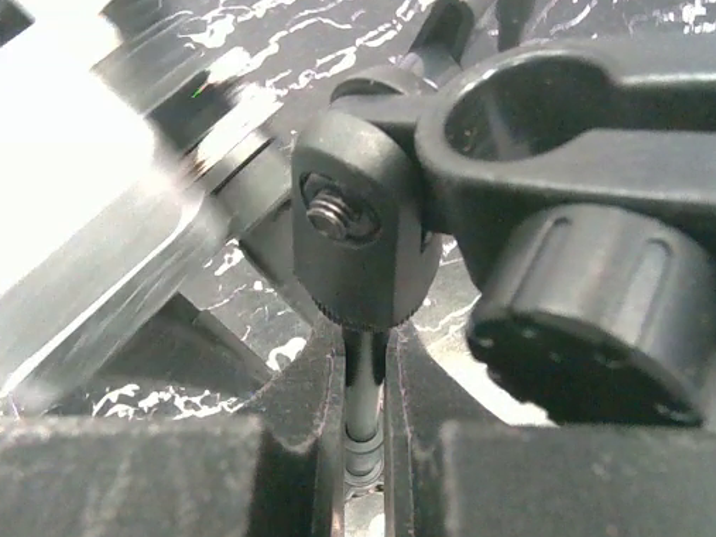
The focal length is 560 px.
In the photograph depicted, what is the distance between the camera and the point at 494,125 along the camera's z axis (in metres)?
0.071

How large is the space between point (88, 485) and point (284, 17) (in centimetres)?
53.8

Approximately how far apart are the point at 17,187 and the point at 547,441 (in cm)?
6.9

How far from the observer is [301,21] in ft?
1.651

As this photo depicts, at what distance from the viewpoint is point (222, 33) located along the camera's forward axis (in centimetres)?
51.2

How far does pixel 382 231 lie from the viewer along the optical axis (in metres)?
0.079

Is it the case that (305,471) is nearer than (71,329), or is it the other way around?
(305,471)

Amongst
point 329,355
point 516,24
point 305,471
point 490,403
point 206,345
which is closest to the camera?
point 305,471

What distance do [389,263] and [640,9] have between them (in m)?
0.498

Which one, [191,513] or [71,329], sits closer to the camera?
[191,513]

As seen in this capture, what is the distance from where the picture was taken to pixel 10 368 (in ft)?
0.255

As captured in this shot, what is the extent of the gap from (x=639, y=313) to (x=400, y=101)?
1.85 inches

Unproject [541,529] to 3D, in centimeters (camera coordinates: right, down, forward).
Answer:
(1.1, 1.5, 3.2)

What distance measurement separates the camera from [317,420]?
7.9 centimetres

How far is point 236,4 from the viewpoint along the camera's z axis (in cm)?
52.2

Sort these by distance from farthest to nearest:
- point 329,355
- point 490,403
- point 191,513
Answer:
1. point 490,403
2. point 329,355
3. point 191,513

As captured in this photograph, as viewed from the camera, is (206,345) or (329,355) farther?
(206,345)

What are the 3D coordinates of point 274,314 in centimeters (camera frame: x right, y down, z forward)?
(-6.1, 3.3, 41.0)

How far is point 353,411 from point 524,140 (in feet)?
0.260

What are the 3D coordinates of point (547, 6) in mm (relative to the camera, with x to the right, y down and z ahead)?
(167, -231, 473)

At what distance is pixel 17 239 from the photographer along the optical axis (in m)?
0.069

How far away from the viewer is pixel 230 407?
0.392 meters
